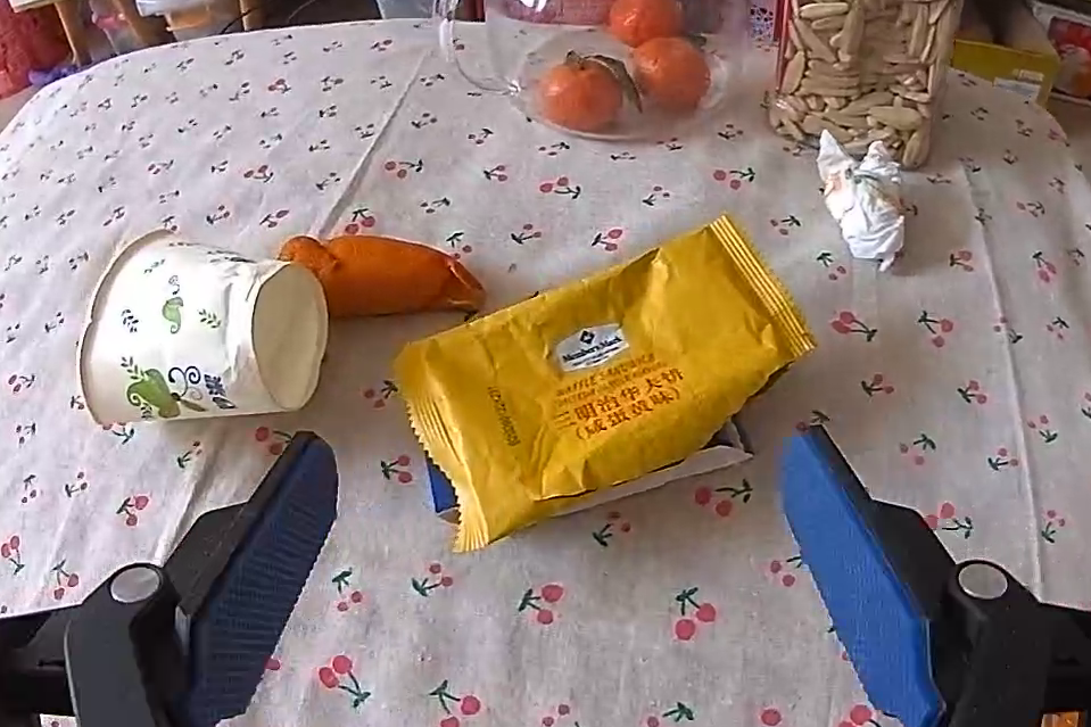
In a mirrored, selfie-style preview of this shot, which way from the white paper cup is the yellow packet at (595, 383): right or left?
A. right B. left
Answer: B
A pointer held at the white paper cup should indicate the yellow packet at (595, 383). Which way in the image does it aim horizontally, right or left?
A. right B. left
Answer: A
